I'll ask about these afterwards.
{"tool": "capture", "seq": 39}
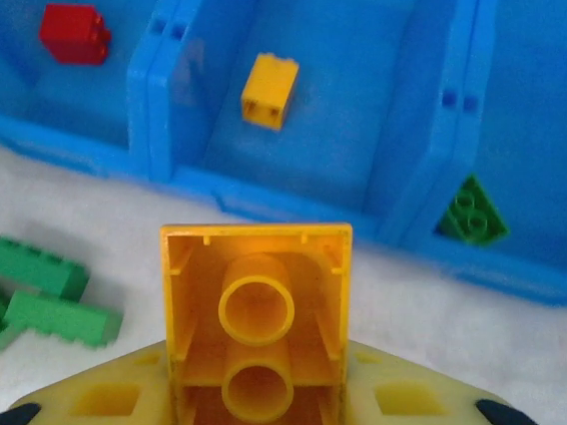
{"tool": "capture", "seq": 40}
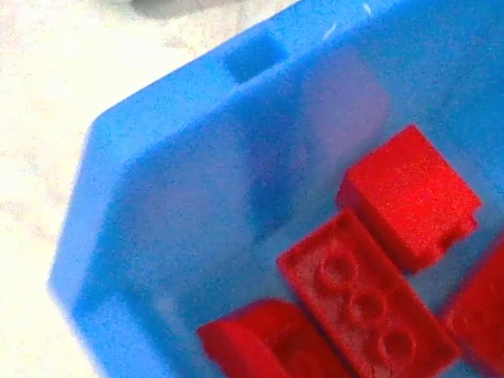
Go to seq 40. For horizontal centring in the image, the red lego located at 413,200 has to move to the left.
